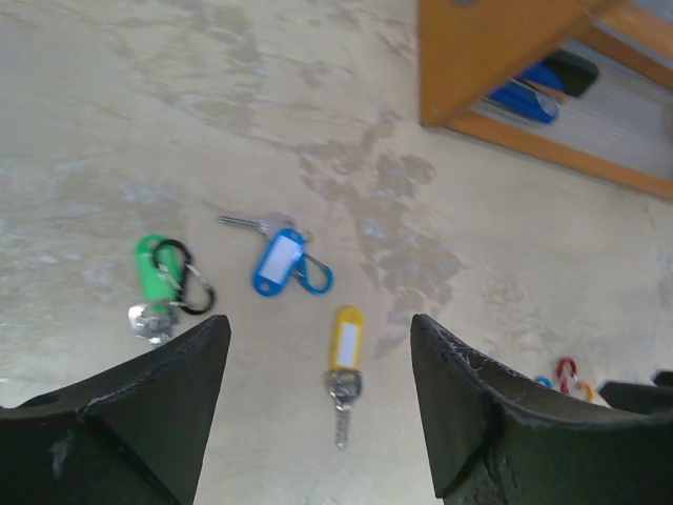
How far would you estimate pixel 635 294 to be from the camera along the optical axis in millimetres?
459

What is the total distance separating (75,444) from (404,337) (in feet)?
0.90

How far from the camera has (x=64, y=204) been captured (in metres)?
0.23

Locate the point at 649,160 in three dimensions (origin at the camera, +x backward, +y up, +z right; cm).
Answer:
(-51.9, 12.3, 39.5)

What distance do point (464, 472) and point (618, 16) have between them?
0.893ft

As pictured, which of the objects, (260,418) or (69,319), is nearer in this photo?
(69,319)

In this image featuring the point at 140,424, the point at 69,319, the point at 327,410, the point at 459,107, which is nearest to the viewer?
the point at 140,424

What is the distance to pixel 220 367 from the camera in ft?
0.45

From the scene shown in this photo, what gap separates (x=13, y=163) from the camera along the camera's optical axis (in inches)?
8.87

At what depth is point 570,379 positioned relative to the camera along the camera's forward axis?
387 mm

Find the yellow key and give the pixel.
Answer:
[345, 352]

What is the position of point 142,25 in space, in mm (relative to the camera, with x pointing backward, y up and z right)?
(-271, 154, -134)

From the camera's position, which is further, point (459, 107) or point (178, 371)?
point (459, 107)

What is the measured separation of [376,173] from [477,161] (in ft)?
0.38

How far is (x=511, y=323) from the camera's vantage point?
1.208ft

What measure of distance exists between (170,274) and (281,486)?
15.0cm

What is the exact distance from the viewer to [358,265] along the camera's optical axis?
310 mm

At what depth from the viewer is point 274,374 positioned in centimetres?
26.8
